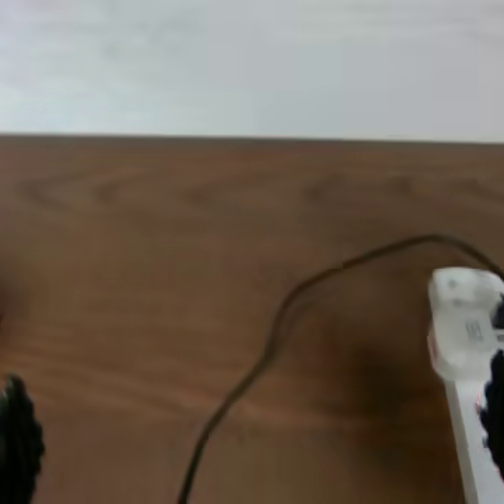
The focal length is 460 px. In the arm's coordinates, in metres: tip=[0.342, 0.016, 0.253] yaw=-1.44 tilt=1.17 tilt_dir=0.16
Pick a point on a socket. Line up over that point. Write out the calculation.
Socket: at (464, 338)
Where the gripper would land: below the image
Error right in the image ≈ 0.139 m
Error up in the image ≈ 0.131 m
Image right, in the arm's axes = (cos(yaw), sin(yaw)) = (cos(-1.44), sin(-1.44)) = (0.130, -0.991)
Image up, in the arm's axes = (-sin(yaw), cos(yaw)) = (0.991, 0.130)
Move = error right × image right + error up × image up = 0.139 × (0.130, -0.991) + 0.131 × (0.991, 0.130) = (0.148, -0.121) m
New position = tip + move = (0.342, 0.016) + (0.148, -0.121) = (0.490, -0.105) m
Distance to move = √(0.148² + (-0.121)²) = 0.191 m
Lined up to begin with (within 0.02 m)? 0.191 ≥ 0.02, so no
